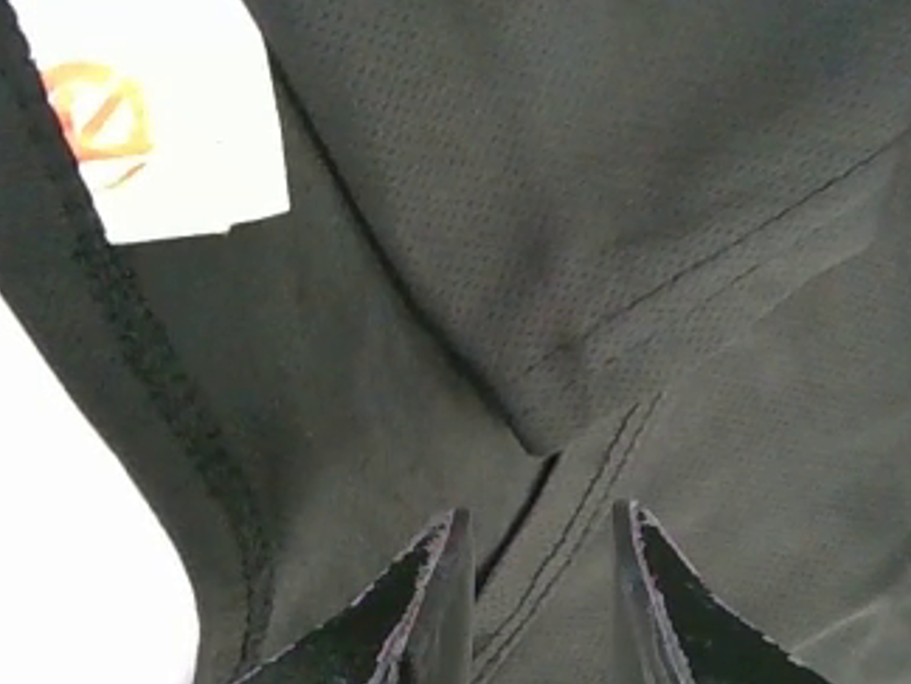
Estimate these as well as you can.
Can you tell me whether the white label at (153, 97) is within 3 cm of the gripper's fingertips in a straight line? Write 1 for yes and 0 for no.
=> 0
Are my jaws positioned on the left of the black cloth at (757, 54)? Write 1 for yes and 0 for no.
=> 1
